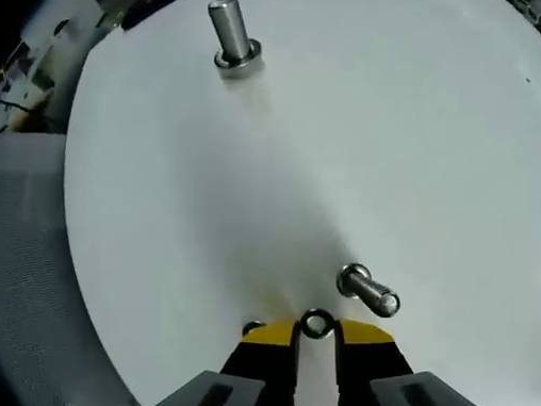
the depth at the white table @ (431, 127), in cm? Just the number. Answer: 12.3
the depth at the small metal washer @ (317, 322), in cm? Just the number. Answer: 11.3
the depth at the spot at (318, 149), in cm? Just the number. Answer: 13.3
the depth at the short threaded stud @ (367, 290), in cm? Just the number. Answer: 7.2
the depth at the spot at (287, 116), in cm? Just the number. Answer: 14.1
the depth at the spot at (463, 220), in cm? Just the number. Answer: 10.8
